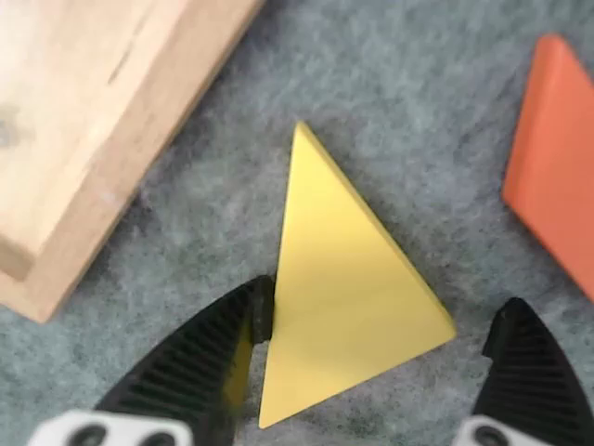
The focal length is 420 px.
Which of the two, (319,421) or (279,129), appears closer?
(279,129)

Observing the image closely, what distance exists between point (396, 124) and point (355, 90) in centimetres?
1.3

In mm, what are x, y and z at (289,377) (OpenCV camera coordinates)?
(-1, 48, 126)

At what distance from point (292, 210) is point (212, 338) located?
36 mm

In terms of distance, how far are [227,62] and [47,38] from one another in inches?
1.56

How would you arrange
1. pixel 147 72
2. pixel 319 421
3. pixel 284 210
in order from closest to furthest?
1. pixel 147 72
2. pixel 284 210
3. pixel 319 421

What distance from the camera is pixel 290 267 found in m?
0.111

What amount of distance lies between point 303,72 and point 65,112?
0.057 m

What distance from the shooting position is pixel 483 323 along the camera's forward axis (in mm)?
129

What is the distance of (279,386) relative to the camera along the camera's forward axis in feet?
0.421

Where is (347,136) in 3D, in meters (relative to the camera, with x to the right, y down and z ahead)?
(0.014, -0.020, 0.105)

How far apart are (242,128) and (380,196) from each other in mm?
40

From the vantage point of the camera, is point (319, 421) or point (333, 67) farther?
point (319, 421)

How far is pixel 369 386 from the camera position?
141 mm

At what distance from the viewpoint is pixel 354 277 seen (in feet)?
0.361

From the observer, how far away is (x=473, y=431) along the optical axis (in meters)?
0.074

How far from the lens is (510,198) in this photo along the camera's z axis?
10.3 centimetres

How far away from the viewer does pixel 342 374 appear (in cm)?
12.3

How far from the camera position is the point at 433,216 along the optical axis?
114 mm

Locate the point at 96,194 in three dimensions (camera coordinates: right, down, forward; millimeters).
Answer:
(-48, -6, 105)

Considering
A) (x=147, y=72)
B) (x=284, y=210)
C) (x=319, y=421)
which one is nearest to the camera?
(x=147, y=72)

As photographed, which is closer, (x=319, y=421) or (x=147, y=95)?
(x=147, y=95)
